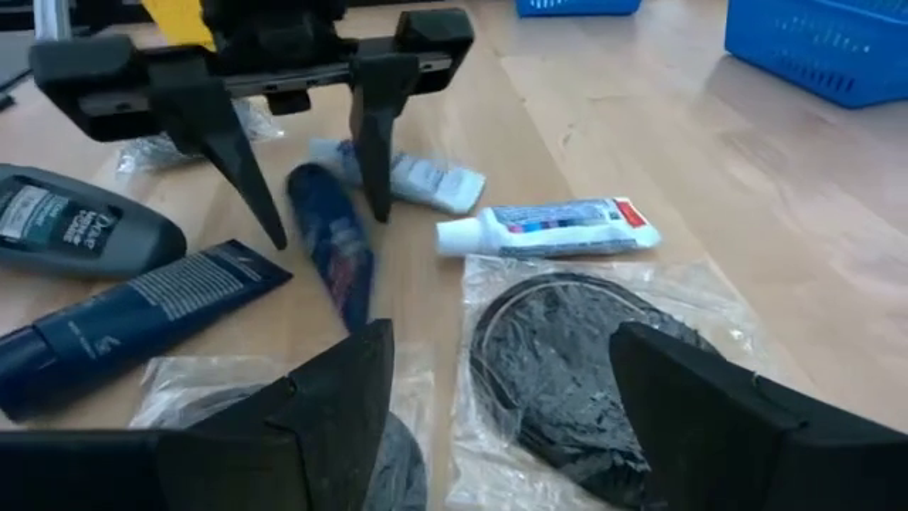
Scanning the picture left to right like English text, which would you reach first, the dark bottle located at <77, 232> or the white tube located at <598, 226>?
the dark bottle
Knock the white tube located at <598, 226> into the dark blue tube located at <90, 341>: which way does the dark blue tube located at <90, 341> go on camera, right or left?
left
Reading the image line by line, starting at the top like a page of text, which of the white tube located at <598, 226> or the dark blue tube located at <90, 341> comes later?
the dark blue tube
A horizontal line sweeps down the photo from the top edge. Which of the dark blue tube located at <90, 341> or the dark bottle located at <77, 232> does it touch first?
the dark bottle
